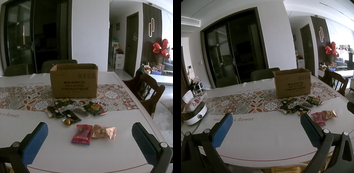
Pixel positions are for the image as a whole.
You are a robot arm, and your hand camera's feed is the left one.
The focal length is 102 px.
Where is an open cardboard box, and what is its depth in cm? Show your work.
Position in the image: (74, 82)
Edge pixels: (50, 81), (97, 81)
Size in the image = 97 - 50 = 47 px
Real size ≈ 22.7 cm
Depth = focal length × real size / size in the image = 102 × 22.7 / 47 = 49.3 cm
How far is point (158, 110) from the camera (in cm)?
154.3
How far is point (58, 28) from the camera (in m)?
1.489
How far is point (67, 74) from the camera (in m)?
0.455
